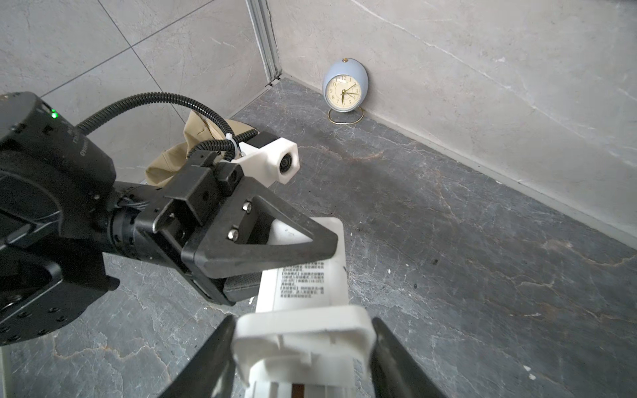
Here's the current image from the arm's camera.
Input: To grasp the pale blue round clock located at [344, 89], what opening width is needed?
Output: ~8.7 centimeters
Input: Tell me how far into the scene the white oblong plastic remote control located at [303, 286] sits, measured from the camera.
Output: ~13.1 centimeters
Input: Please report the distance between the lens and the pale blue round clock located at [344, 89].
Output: ~43.2 centimeters
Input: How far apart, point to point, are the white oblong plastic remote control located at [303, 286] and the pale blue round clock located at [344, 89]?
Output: ~39.9 centimeters
